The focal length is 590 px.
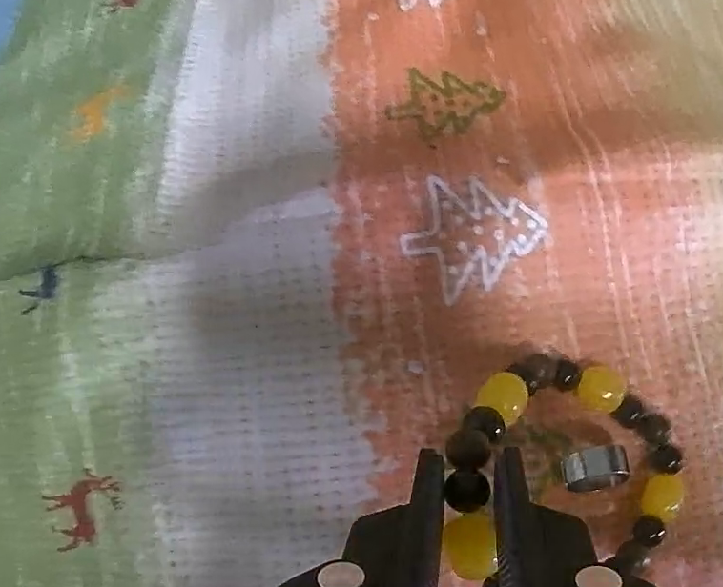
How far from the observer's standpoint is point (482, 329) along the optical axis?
0.554ft

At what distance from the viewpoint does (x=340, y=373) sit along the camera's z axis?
0.560 ft

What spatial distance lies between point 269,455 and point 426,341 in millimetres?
57

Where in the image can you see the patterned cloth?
(229, 231)

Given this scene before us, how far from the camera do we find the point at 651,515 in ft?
0.458

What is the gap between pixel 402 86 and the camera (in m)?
0.208

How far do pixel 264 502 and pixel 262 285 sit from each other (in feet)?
0.208

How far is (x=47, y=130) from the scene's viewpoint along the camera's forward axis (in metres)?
0.229

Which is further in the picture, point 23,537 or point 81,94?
point 81,94

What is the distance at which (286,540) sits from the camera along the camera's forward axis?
6.05 inches

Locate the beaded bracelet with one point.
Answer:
(575, 460)

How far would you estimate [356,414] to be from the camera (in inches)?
6.52

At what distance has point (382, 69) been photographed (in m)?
0.211

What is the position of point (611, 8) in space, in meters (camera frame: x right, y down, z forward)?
(0.098, -0.120, 0.205)

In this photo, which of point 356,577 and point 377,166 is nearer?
point 356,577

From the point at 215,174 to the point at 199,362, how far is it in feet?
0.228

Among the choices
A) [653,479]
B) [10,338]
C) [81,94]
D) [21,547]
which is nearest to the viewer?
[653,479]

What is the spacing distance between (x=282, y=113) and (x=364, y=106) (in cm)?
3.1

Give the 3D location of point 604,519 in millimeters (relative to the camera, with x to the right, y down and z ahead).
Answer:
(67, 64, 146)
